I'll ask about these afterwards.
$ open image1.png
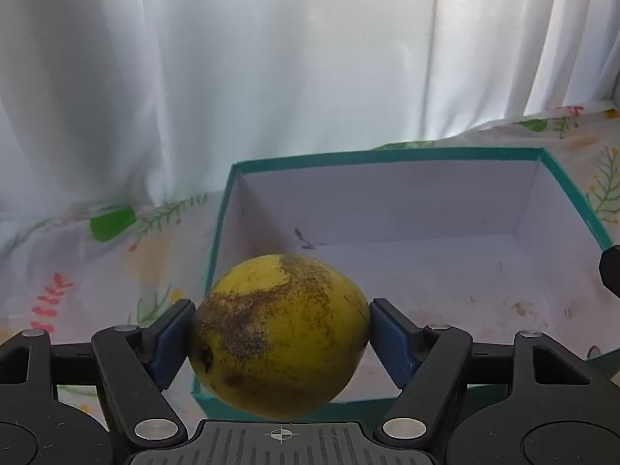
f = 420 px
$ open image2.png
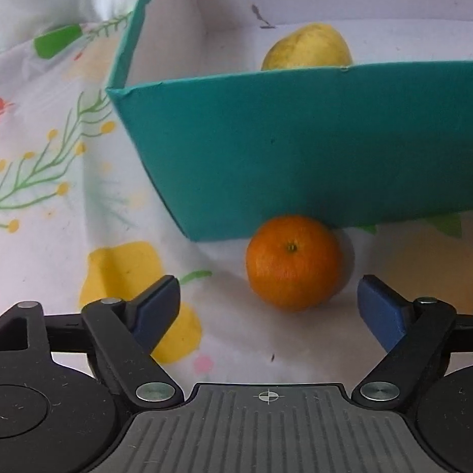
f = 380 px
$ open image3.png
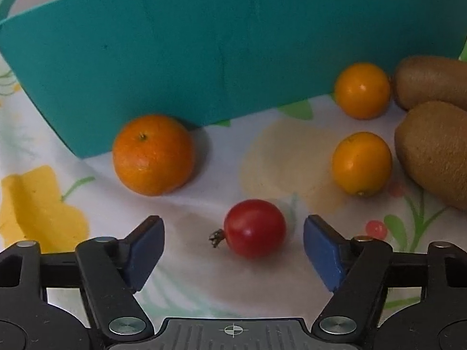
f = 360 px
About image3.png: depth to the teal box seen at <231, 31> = 0.167 m.
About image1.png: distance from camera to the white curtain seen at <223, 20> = 0.361 m.
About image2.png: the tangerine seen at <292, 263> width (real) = 0.045 m.
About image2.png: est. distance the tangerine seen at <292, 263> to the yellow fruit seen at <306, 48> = 0.120 m.
